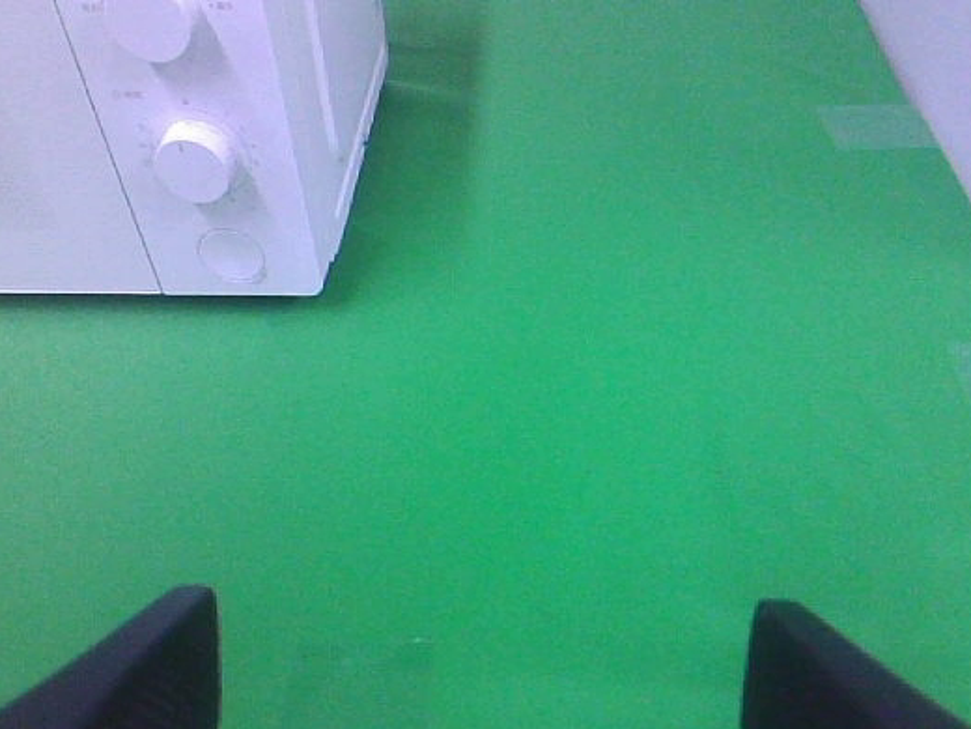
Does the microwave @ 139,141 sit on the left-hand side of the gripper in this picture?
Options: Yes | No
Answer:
Yes
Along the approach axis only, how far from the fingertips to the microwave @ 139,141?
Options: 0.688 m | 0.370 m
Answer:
0.370 m
